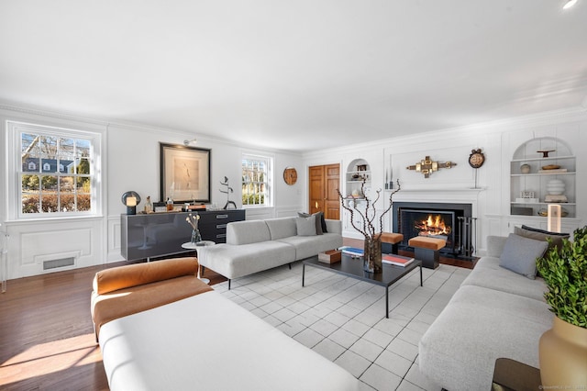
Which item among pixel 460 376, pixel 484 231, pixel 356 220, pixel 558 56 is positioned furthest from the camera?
pixel 356 220

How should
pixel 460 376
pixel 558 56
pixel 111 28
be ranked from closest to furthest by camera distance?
pixel 460 376, pixel 111 28, pixel 558 56

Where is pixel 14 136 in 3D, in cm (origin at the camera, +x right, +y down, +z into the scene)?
(-397, -84, 355)

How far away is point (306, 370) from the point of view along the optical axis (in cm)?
110

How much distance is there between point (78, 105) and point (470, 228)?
21.9 ft

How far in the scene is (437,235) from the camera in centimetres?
498

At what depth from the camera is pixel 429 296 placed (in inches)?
111

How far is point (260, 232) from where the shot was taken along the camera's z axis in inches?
157

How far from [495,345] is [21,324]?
146 inches

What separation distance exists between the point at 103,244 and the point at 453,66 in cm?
547

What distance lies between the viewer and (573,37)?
6.62ft

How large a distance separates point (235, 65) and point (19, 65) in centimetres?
209

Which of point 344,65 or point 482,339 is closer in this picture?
point 482,339

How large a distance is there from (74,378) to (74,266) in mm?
3009

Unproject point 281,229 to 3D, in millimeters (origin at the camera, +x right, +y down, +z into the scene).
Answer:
(-213, 593, 4301)

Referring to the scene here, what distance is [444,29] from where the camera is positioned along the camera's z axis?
1933 mm

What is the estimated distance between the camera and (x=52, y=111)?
12.2 ft

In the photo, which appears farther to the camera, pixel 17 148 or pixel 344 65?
pixel 17 148

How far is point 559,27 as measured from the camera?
190cm

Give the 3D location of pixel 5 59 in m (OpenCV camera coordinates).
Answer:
(-2.67, -1.26, 2.31)

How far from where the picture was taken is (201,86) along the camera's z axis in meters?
2.93

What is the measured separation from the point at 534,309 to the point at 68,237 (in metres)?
5.53
